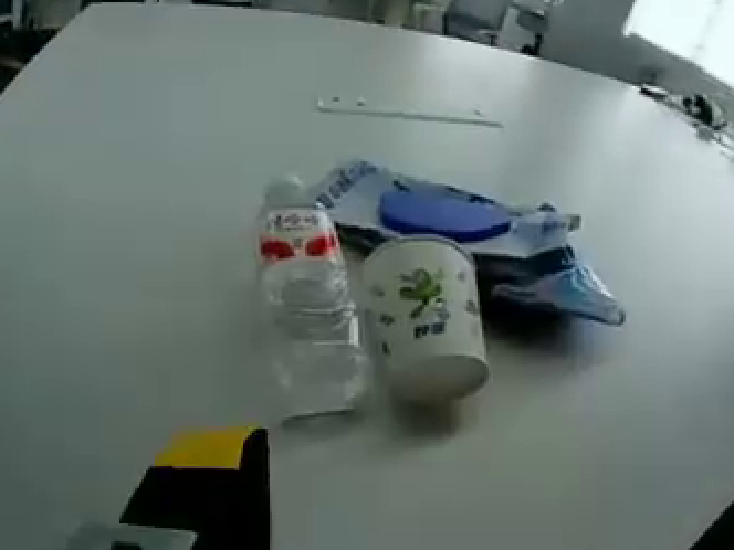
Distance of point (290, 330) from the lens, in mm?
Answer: 243 millimeters.
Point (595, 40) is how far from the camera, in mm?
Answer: 2608 millimeters.
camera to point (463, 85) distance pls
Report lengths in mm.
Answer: 800 millimeters.
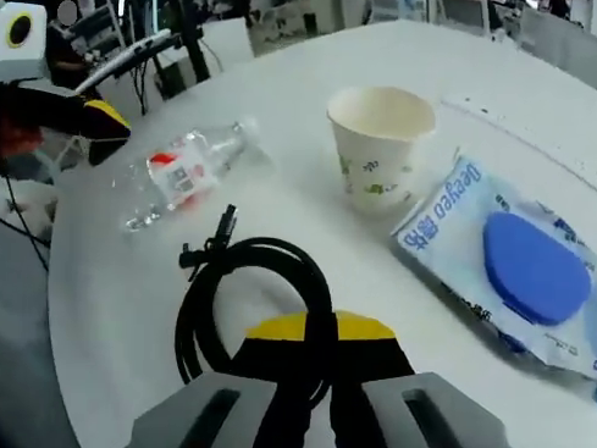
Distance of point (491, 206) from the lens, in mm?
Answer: 159 millimeters.
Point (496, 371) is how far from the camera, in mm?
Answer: 103 millimeters.
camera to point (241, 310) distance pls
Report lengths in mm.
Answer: 167 millimeters.
